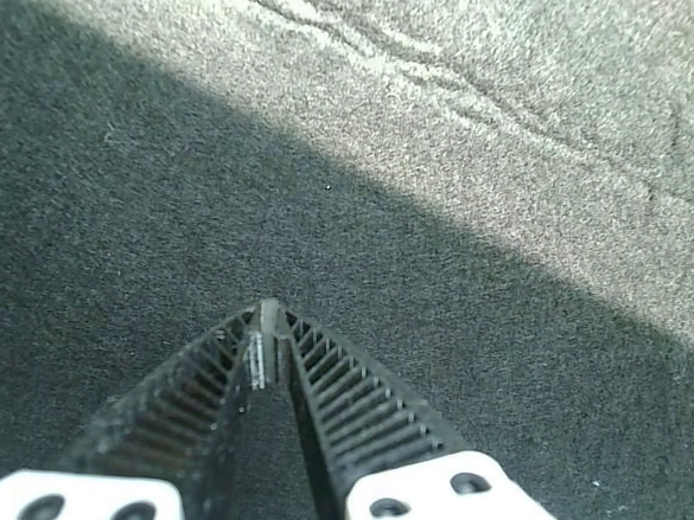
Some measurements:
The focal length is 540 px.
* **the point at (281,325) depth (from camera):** 12.5 centimeters
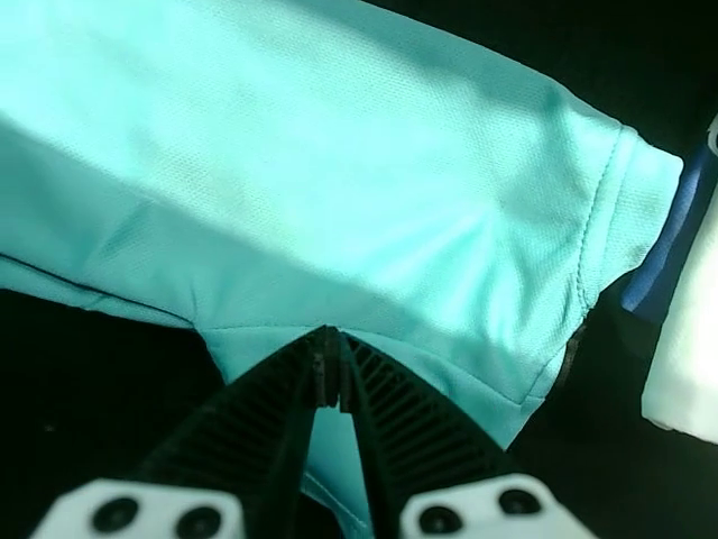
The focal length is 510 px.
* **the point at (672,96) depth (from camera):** 21.2 centimeters
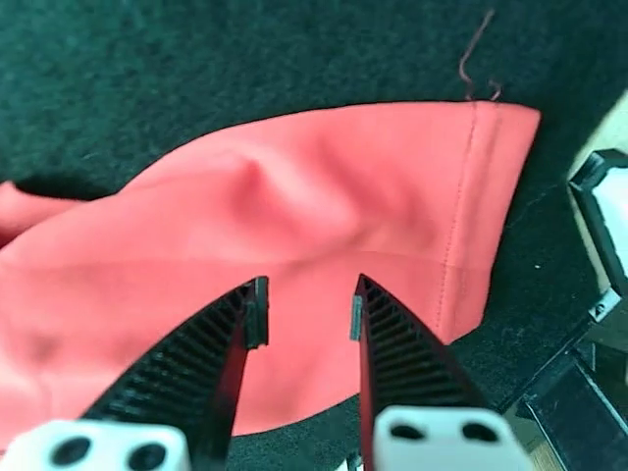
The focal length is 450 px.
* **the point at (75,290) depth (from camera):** 17.7 centimeters
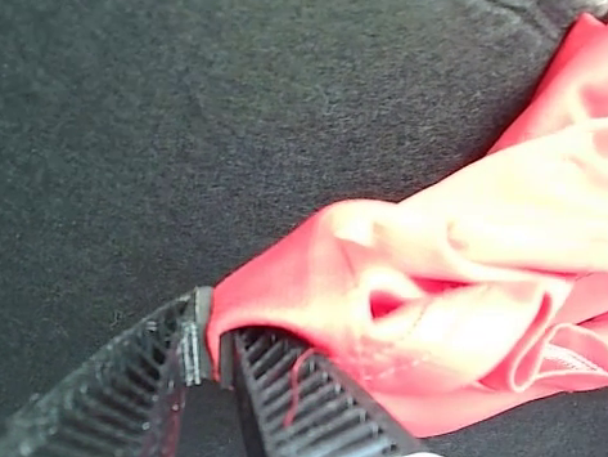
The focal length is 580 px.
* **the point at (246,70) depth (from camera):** 19.9 centimeters
